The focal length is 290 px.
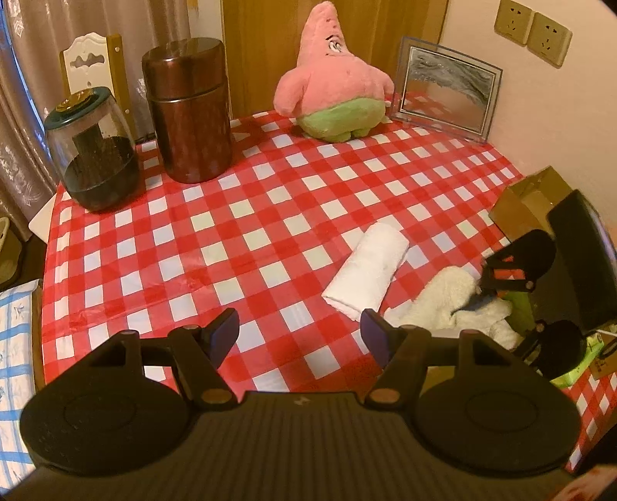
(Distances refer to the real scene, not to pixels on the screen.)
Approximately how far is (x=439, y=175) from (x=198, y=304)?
16.13 inches

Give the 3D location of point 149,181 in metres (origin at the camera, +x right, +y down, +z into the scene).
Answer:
(-0.235, -0.098, 0.396)

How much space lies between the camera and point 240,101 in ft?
1.58

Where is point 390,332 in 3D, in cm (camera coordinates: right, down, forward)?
(3.3, 3.2, 10.0)

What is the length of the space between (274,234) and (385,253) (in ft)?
0.44

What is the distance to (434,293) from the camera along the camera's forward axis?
27.8cm

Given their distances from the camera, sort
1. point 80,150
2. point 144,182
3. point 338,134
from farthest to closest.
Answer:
1. point 338,134
2. point 144,182
3. point 80,150

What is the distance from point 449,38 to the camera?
0.49 meters

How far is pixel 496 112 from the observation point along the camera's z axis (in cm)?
47.4

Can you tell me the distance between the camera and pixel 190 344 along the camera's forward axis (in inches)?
3.24

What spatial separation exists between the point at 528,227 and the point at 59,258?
66.7 centimetres

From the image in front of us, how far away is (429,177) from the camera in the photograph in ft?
1.40

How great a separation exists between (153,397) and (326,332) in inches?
9.68

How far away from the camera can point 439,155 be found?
18.33 inches

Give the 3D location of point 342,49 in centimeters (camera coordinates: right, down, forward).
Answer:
(6.9, -33.0, 40.3)

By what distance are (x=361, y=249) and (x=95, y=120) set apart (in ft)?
1.22

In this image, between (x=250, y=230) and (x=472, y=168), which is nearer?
(x=250, y=230)

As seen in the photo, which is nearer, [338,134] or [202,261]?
[202,261]

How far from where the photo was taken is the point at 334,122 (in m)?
0.42

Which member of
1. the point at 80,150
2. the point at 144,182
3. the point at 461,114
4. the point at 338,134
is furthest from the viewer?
the point at 461,114

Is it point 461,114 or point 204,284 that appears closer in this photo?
point 204,284

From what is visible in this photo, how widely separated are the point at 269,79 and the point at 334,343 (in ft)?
1.50

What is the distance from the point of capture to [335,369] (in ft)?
0.86
